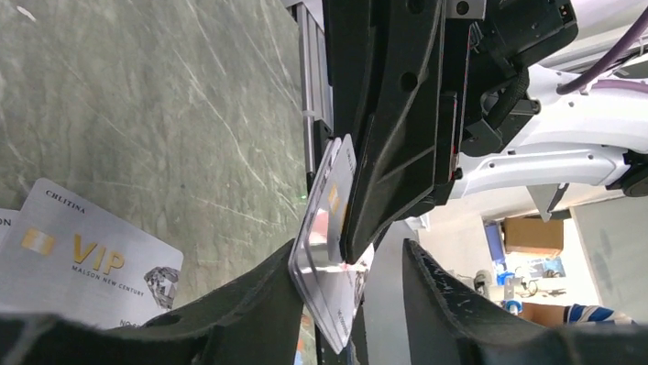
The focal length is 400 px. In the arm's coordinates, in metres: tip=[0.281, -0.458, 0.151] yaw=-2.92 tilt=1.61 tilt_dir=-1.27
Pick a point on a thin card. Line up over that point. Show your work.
Thin card: pixel (83, 268)
Where the gripper would land: (332, 251)
Gap right in the picture ≈ -0.023 m
Gap up in the picture ≈ 0.008 m (as if seen from straight overhead; perspective puts the point's pixel below the landing spot)
Picture right, in the arm's axes = (cos(yaw), sin(yaw)) = (cos(-2.92), sin(-2.92)) = (-0.976, -0.220)
Picture up, in the arm's axes = (-sin(yaw), cos(yaw)) = (0.220, -0.976)
Move = gap right * picture right + gap up * picture up = -0.023 * (-0.976, -0.220) + 0.008 * (0.220, -0.976) = (0.024, -0.003) m
Goal = tip + move = (0.281, -0.458) + (0.024, -0.003) = (0.305, -0.461) m
Length of the move = sqrt(0.024^2 + (-0.003)^2) = 0.024 m
Lined up already (within 0.02 m)? 0.024 >= 0.02, so no
